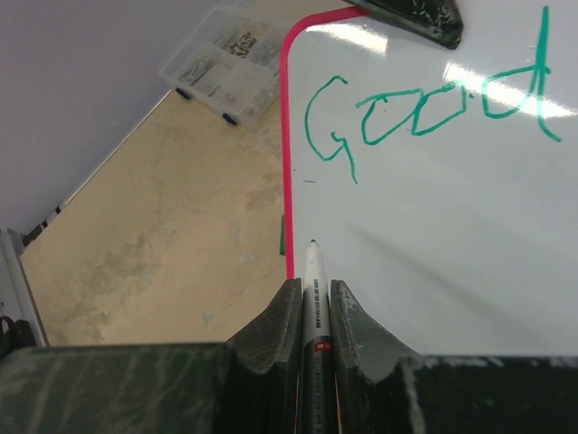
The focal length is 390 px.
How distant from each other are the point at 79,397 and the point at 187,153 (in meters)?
0.517

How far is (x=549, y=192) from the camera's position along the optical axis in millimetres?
186

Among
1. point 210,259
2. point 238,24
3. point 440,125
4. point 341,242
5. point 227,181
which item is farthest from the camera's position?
point 238,24

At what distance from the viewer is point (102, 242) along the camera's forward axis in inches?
20.93

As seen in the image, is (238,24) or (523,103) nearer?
(523,103)

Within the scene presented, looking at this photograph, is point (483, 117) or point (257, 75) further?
point (257, 75)

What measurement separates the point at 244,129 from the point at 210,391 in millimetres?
476

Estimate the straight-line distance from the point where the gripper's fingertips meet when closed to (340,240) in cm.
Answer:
9.4

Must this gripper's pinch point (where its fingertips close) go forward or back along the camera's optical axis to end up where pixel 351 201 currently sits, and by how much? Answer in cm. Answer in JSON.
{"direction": "forward", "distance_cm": 8.6}

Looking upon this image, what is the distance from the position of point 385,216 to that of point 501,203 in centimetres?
6.3

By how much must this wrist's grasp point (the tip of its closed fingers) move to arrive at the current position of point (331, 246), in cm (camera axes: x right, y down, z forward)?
(1.6, -1.0, 9.3)

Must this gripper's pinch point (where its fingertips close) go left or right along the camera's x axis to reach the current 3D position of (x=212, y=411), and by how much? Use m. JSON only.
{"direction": "left", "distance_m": 0.019}

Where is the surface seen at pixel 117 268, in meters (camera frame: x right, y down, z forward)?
(-0.208, 0.064, 0.496)

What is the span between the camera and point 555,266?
0.611 ft

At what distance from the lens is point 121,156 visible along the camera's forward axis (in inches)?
23.48

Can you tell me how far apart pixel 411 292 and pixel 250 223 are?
240 mm

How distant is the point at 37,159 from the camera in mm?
617

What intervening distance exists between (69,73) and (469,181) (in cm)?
58.1

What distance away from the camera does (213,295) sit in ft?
1.349

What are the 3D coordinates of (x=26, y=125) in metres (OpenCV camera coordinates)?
(-0.370, -0.129, 0.585)

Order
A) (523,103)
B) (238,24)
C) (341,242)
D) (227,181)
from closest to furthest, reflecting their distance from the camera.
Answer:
(523,103) < (341,242) < (227,181) < (238,24)

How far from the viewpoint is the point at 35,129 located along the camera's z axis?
0.594 metres

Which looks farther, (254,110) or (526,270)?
(254,110)

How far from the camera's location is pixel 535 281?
190mm

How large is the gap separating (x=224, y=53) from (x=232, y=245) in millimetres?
274

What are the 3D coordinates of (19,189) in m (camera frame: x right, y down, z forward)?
(-0.407, -0.042, 0.627)

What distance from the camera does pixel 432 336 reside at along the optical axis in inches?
8.27
